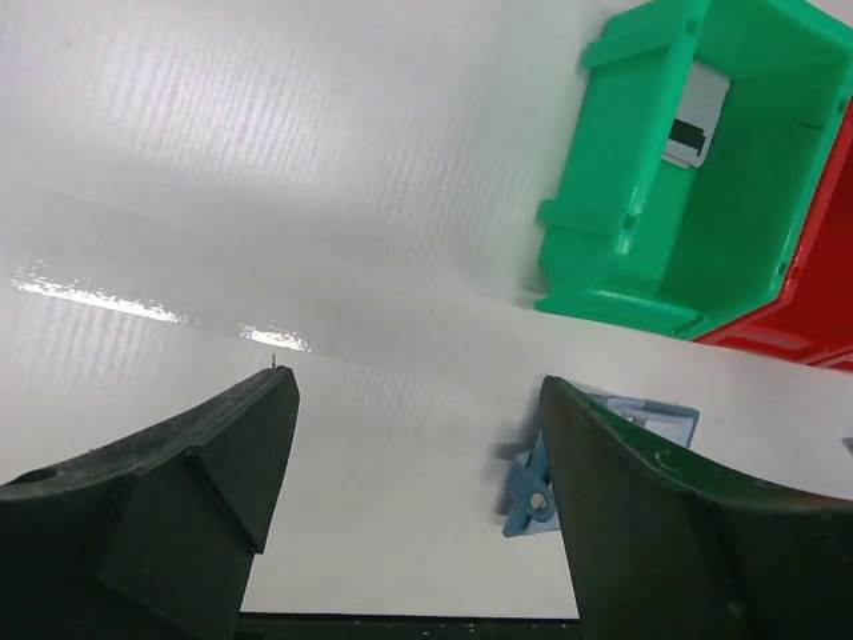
The side offset from the fingertips to the green bin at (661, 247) works out to 15.6 cm to the right.
The approach-axis offset between the TCP and the green bin is 18.0 cm.
